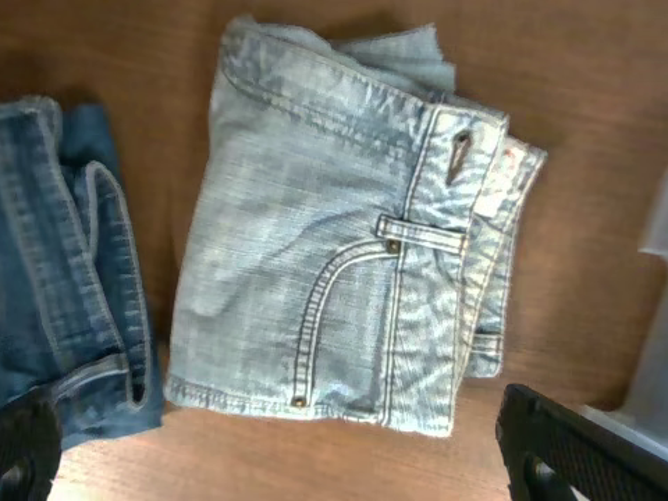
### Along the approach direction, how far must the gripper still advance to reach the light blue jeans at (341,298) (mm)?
approx. 165 mm

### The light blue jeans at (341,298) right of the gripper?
yes

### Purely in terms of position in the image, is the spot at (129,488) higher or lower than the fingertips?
lower

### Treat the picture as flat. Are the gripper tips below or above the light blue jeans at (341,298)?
below

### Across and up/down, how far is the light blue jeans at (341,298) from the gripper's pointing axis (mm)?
36 mm right, then 75 mm down

